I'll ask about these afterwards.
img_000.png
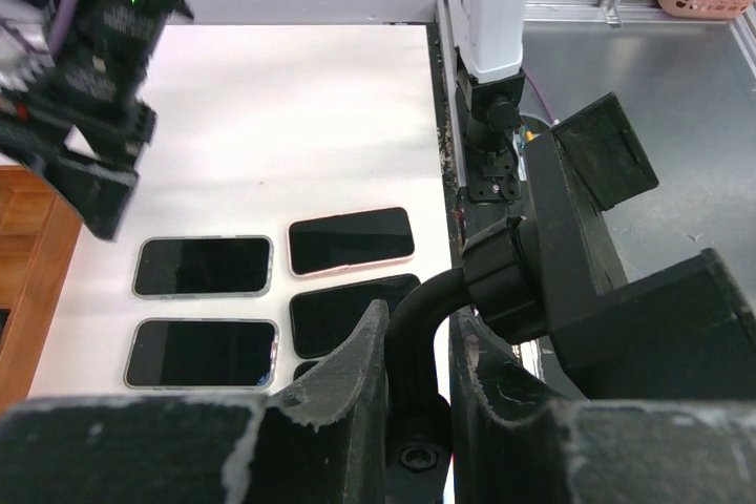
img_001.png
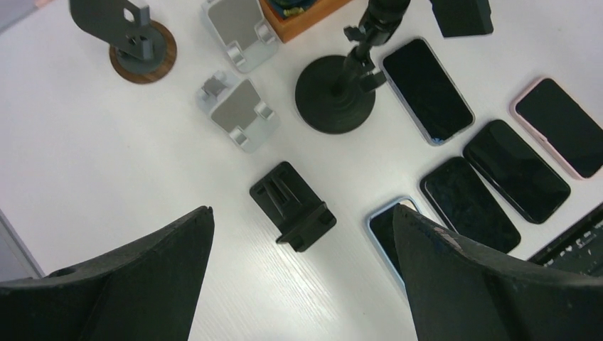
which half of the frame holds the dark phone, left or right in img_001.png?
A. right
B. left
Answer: A. right
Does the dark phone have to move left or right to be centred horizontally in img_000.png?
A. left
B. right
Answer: B. right
